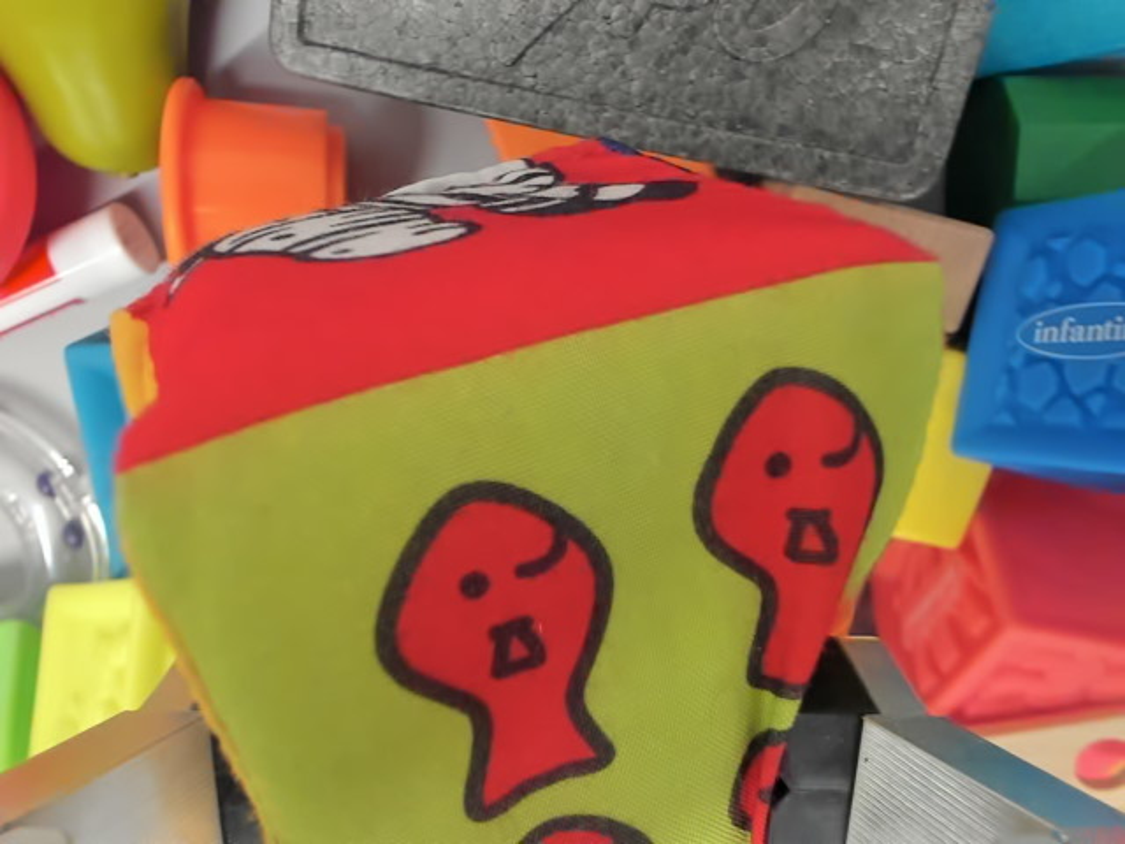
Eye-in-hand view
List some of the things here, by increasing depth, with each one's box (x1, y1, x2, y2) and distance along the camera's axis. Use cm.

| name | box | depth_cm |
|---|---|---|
| gray rectangular plate | [272, 0, 990, 199] | 15.7 |
| blue rubber block | [954, 192, 1125, 491] | 17.7 |
| blue rubber block | [65, 331, 128, 577] | 17.9 |
| orange plastic cup | [160, 77, 346, 264] | 18.1 |
| yellow-green plastic pear | [0, 0, 188, 174] | 18.4 |
| wooden block | [765, 181, 993, 334] | 18.6 |
| green block | [947, 76, 1125, 225] | 18.7 |
| red rubber block | [874, 471, 1125, 724] | 19.0 |
| yellow block | [30, 580, 172, 754] | 19.8 |
| orange plastic cup | [485, 120, 715, 176] | 20.4 |
| yellow block | [895, 350, 991, 549] | 20.5 |
| red and white marker | [0, 204, 162, 334] | 21.2 |
| green block | [0, 621, 40, 772] | 21.9 |
| clear plastic container | [0, 385, 109, 622] | 23.8 |

